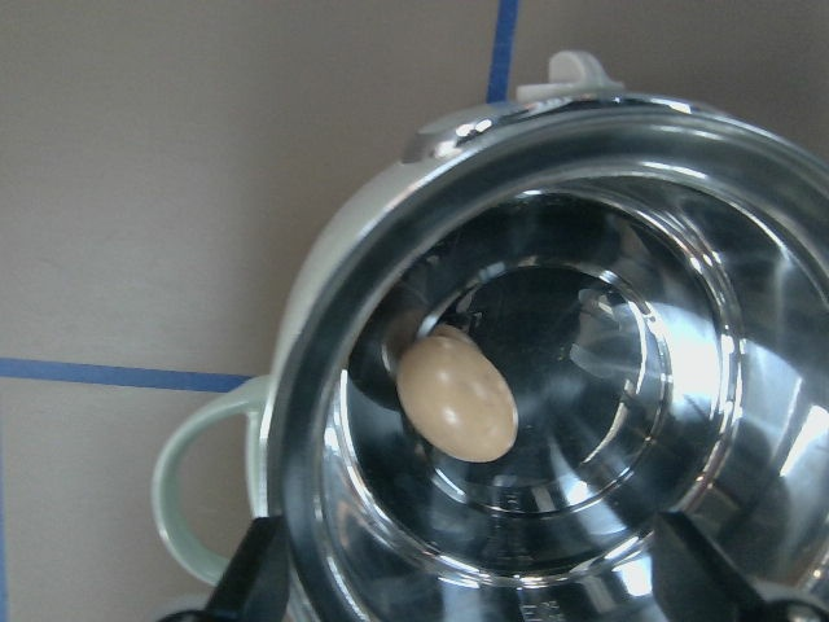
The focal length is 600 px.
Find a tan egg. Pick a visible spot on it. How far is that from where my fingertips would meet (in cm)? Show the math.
Where the fingertips would meet: at (464, 528), depth ≈ 16.0 cm
Tan egg: at (456, 398), depth ≈ 24.2 cm
Forward = object depth - fingertip depth = 24.2 - 16.0 = 8.2 cm
Right of the fingertips ≈ 0.3 cm
Down from the fingertips ≈ -2.3 cm
Distance = sqrt(forward^2 + right^2 + down^2) = sqrt(8.2^2 + 0.3^2 + (-2.3)^2) = 8.5 cm
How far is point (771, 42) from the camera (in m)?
0.30
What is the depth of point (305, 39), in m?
0.27
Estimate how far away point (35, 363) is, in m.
0.29
